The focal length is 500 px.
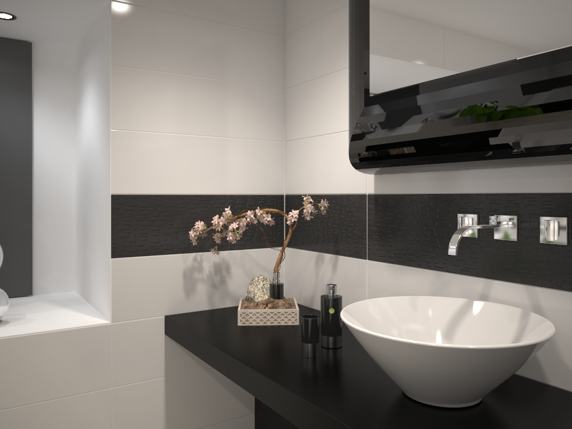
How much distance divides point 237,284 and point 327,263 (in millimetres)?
480

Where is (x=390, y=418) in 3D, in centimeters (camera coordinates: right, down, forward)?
(26, 54, 122)

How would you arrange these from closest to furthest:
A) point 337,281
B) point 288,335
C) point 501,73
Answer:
point 501,73 → point 288,335 → point 337,281

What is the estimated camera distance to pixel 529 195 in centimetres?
149

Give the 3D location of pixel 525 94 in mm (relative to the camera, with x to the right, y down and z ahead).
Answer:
(598, -260, 1237)

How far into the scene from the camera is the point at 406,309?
63.5 inches

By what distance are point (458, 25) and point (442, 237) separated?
729 millimetres

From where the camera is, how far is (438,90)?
4.77 ft

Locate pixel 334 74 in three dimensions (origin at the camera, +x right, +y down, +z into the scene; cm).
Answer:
(22, -57, 227)

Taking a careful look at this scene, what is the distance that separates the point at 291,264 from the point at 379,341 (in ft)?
4.56

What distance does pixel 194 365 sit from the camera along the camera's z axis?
7.73ft

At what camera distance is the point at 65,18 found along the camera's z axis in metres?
2.36

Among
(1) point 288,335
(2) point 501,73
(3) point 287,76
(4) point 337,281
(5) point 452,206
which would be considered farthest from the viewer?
(3) point 287,76

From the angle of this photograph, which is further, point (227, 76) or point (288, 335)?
point (227, 76)

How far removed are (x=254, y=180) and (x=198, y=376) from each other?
0.99 metres

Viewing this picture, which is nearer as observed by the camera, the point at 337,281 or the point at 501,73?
the point at 501,73

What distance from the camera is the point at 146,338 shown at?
2231mm

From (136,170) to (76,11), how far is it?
80cm

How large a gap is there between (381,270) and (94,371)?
1.29m

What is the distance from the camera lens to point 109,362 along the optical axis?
2.14 metres

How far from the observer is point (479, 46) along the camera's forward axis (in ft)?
4.37

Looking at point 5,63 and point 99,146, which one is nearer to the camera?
point 99,146

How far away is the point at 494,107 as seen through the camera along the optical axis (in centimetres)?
131
